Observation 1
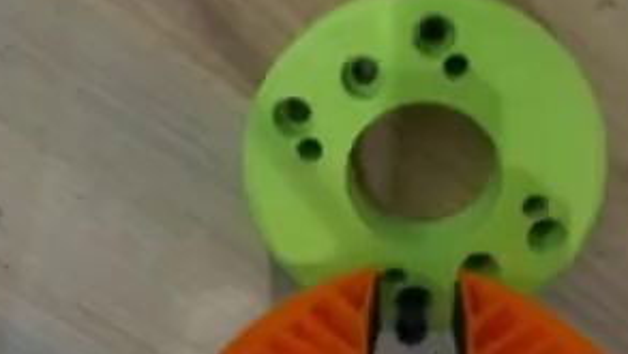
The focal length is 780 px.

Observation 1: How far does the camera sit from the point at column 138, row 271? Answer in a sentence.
The estimated depth of the point at column 138, row 271 from the camera is 9 in.
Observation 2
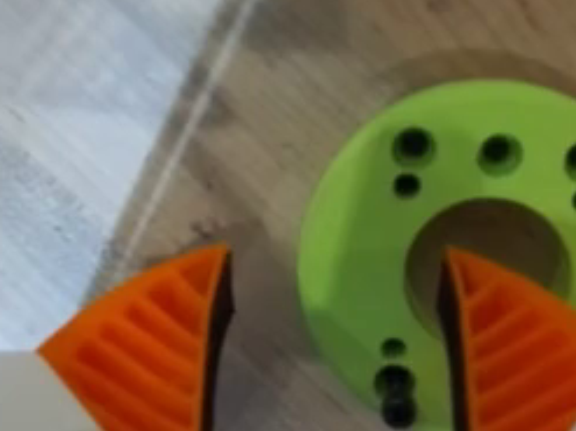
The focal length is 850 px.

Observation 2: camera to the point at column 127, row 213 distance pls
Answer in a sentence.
The distance from the camera to the point at column 127, row 213 comes out to 9 in.
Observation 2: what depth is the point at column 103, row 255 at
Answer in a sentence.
Looking through the camera, the point at column 103, row 255 is about 9 in away.
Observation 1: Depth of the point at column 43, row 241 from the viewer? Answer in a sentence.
The range from the camera to the point at column 43, row 241 is 9 in.
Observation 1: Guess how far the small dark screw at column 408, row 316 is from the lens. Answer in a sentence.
The depth of the small dark screw at column 408, row 316 is 8 in.
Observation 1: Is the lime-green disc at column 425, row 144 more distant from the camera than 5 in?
yep
